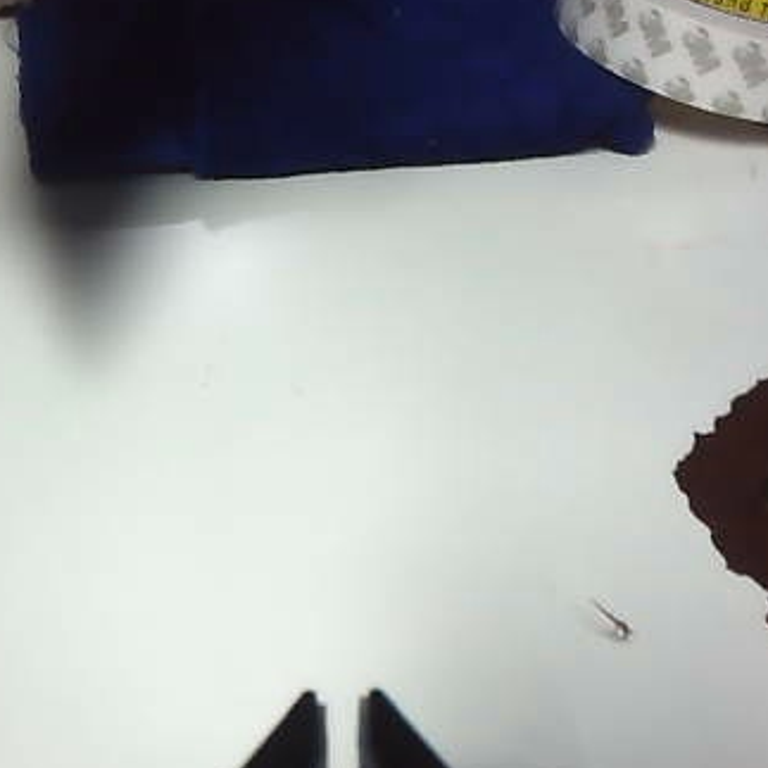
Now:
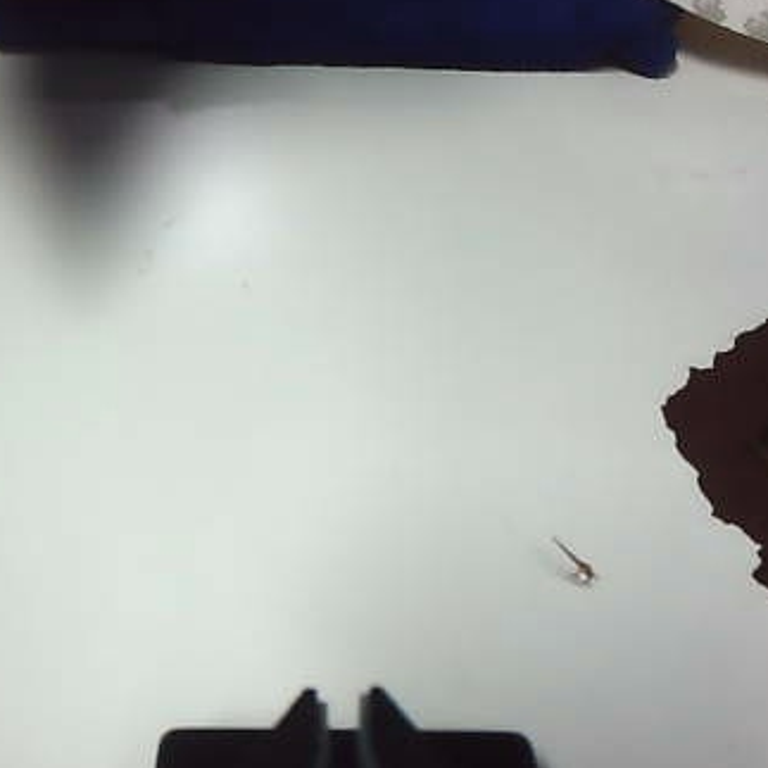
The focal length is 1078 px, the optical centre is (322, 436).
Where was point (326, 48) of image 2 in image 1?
[337, 155]
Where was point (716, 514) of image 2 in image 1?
[730, 567]
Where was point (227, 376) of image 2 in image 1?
[291, 478]
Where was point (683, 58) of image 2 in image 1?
[660, 132]
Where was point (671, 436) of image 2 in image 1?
[684, 498]
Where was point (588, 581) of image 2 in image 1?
[625, 637]
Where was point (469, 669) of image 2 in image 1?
[532, 725]
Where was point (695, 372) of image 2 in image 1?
[699, 436]
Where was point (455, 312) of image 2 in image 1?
[482, 400]
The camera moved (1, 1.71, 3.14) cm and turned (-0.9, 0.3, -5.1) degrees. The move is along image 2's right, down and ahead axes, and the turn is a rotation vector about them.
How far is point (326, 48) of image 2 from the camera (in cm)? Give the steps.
Same point in image 1: (337, 155)
Lens distortion: small
Without the rotation = (337, 155) rotated by (0.9, -0.3, 5.1) degrees = (357, 139)
Parallax in y = 139 - 48 = 91 px
Pixels from centre = 139 - 436 = -297 px
Depth = (focal length * move down - pixels from centre * move ahead) / parallax = (1078 * 1.71 - (-297) * 3.14) / 91 = (1843.38 - (-932.58)) / 91 = 2775.96 / 91 = 30.5 cm
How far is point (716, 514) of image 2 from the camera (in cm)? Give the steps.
Same point in image 1: (730, 567)
Lens distortion: small
Without the rotation = (730, 567) rotated by (0.9, -0.3, 5.1) degrees = (710, 585)
Parallax in y = 585 - 514 = 71 px
Pixels from centre = 585 - 436 = 149 px
Depth = (focal length * move down - pixels from centre * move ahead) / parallax = (1078 * 1.71 - 149 * 3.14) / 71 = (1843.38 - 467.86) / 71 = 1375.52 / 71 = 19.4 cm
